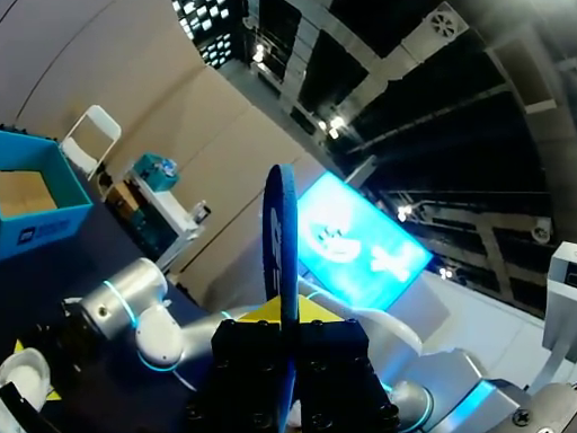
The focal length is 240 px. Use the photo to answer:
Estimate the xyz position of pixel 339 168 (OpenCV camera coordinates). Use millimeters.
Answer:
(1780, -1656, 8037)

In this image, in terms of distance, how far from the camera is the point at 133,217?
61.28 inches

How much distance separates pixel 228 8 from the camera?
495.8cm

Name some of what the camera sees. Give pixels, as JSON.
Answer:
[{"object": "insole", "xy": [280, 246]}, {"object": "shoe", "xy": [10, 430]}]

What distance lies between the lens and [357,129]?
646.1cm

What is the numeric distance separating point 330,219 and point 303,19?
5487 millimetres

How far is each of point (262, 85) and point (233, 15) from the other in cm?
285.1

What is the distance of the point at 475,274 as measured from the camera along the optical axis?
6.050 m

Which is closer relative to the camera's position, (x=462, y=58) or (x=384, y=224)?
(x=384, y=224)

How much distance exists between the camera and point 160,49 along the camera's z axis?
5.511ft

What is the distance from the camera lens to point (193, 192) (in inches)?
84.32

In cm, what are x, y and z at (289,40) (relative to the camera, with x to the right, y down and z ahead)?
(-0.4, -480.5, 522.3)

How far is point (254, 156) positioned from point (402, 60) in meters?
3.955

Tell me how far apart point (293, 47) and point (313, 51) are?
719mm

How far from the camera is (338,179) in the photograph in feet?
5.816

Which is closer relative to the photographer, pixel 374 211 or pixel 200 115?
pixel 374 211

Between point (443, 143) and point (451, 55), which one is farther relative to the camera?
point (443, 143)

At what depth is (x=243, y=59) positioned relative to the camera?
7228 mm
